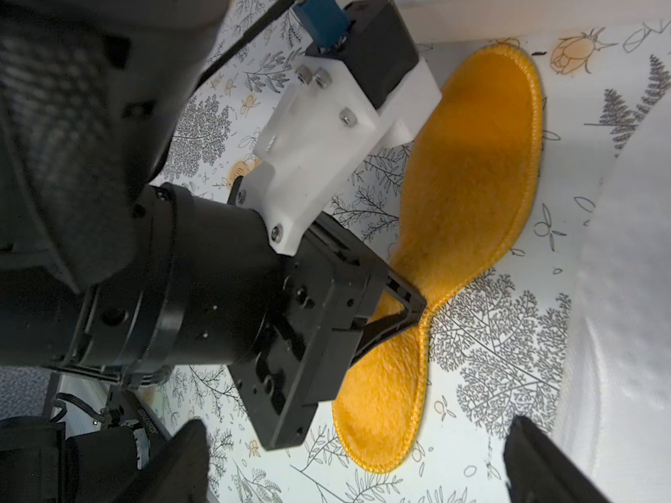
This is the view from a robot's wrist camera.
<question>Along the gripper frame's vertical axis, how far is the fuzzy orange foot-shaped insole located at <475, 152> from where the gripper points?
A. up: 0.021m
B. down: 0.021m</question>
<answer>A</answer>
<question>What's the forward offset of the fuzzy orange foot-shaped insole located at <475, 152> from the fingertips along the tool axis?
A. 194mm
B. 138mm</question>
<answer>B</answer>
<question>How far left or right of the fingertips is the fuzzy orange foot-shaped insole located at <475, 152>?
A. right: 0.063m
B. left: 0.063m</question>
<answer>A</answer>
